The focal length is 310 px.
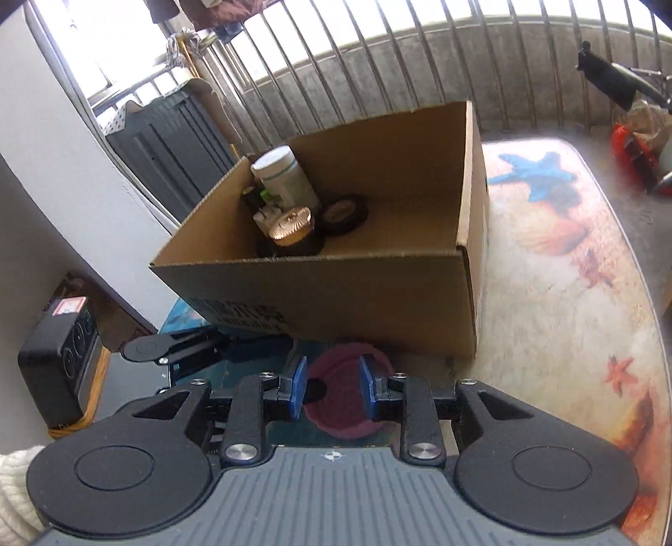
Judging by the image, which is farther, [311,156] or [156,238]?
[156,238]

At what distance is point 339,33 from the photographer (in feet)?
3.636

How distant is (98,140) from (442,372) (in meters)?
1.139

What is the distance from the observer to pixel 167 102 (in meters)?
0.897

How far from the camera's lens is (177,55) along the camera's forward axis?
1.232 m

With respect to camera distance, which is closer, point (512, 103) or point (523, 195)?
point (523, 195)

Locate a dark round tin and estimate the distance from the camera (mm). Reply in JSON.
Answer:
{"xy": [342, 212], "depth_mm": 390}

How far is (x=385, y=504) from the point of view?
0.044m

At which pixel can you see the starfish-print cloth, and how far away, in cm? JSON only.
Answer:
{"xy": [567, 294], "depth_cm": 21.7}

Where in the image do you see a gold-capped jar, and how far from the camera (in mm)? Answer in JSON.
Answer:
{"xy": [292, 225], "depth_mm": 374}

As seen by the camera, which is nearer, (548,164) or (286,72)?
(548,164)

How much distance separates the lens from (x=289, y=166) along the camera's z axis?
0.371m

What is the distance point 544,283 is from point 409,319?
0.142 metres

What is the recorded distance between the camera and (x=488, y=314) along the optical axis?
0.246 metres

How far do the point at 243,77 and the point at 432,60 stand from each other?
40.99 inches

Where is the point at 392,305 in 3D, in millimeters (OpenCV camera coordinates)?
(40, 12, 204)

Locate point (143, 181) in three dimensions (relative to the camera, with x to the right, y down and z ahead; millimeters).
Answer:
(-646, -365, 904)

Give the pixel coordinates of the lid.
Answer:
(340, 399)

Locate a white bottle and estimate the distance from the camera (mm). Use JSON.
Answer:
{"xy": [282, 177], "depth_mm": 372}

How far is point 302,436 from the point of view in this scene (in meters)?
0.246

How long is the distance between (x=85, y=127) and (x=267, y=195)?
0.782m

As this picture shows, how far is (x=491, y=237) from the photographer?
0.982 ft
